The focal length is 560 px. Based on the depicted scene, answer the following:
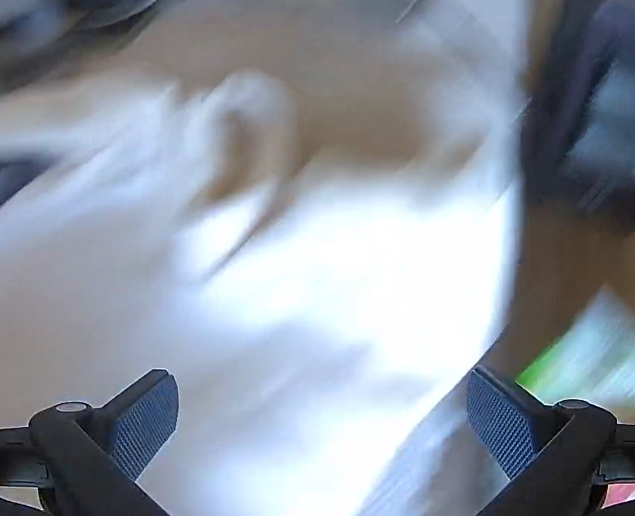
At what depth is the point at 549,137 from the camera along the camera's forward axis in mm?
844

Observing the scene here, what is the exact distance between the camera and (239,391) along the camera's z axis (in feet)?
0.964

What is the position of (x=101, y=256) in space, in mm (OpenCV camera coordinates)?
(-129, 0, 319)

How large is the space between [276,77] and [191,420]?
296mm

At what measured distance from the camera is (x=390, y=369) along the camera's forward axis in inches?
13.32

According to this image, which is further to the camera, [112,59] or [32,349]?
[112,59]

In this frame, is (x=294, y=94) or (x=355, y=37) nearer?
(x=294, y=94)

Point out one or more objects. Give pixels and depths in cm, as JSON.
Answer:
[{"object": "dark space heater", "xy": [623, 114], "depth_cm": 75.8}]

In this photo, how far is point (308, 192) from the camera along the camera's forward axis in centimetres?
37.1

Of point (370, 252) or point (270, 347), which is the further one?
point (370, 252)

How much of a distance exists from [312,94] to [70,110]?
0.631 feet

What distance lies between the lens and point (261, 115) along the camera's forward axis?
401mm

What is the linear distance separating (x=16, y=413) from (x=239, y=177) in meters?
0.205

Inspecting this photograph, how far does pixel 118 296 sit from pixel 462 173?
0.278m

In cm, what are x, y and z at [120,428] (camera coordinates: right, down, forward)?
(-3.6, 3.2, 9.6)

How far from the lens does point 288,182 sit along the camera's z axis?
374 millimetres

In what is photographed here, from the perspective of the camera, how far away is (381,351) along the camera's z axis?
1.118ft

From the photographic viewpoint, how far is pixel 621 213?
0.894m
